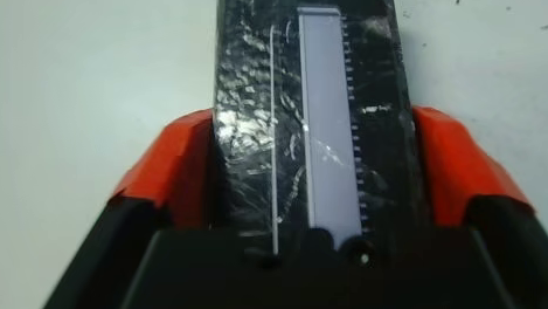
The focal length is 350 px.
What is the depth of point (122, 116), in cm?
13.8
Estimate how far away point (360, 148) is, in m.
0.10
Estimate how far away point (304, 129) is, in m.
0.10
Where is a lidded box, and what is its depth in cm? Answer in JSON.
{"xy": [311, 138], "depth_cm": 10.2}
